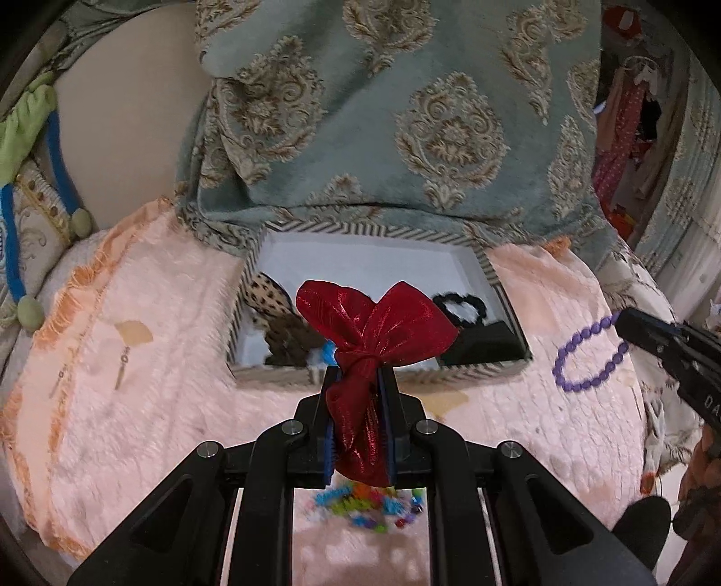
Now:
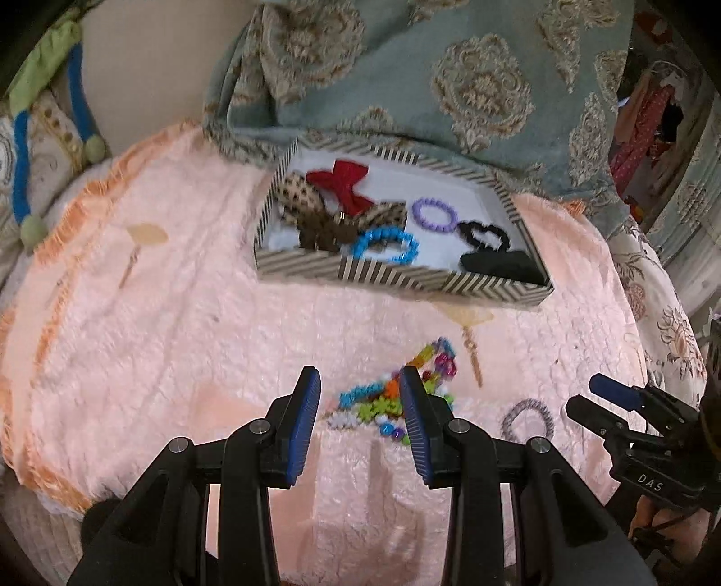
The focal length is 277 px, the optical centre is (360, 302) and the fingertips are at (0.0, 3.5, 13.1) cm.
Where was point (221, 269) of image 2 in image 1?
[202, 379]
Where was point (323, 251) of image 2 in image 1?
[290, 366]
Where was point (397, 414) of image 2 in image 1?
[368, 509]
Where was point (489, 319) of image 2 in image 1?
[463, 402]
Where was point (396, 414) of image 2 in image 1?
[367, 509]
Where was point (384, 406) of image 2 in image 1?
[355, 505]
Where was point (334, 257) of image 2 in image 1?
[302, 370]
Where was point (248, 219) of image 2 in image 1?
[223, 322]
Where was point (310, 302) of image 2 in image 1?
[285, 409]
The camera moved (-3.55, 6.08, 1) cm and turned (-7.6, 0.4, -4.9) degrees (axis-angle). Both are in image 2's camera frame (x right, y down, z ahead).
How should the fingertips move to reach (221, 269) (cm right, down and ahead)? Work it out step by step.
Same point in image 1: (202, 379)
Lens distortion: too large to triangulate
Depth by eye ≈ 22.2 cm
Right of the camera ≈ -12.3 cm
Down from the camera ≈ -2.9 cm
From the fingertips = (right, down, depth) - fingertips = (-12.3, -2.9, 22.2) - (0.0, 3.5, 13.1) = (-12.3, -6.4, 9.1) cm
Between the fingers? no
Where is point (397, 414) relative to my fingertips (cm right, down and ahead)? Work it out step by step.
Same point in image 1: (368, 509)
Lens distortion: too large to triangulate
Depth by eye ≈ 18.9 cm
Right of the camera ≈ 2.7 cm
Down from the camera ≈ 8.1 cm
From the fingertips = (right, down, depth) - fingertips = (2.7, 8.1, 18.9) - (0.0, 3.5, 13.1) = (2.7, 4.6, 5.8) cm
Between the fingers? no
